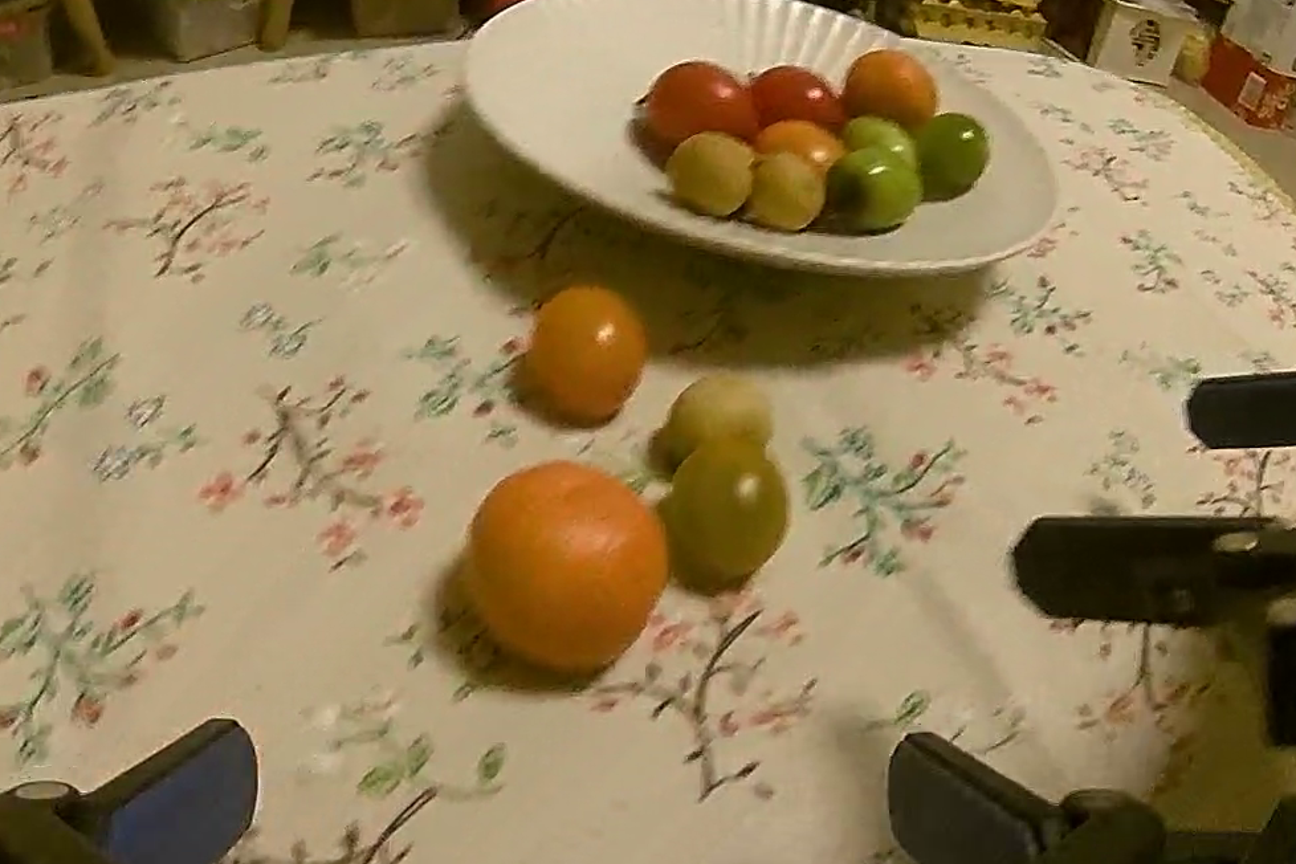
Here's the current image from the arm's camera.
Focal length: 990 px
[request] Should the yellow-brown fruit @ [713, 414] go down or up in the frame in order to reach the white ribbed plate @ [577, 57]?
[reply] up
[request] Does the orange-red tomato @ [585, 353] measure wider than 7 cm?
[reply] No
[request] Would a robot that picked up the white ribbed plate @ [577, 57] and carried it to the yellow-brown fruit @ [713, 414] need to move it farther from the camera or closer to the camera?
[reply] closer
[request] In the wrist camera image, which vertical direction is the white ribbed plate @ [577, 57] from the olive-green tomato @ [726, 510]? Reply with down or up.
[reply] up
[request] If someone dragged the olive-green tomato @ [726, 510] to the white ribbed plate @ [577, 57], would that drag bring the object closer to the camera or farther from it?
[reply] farther
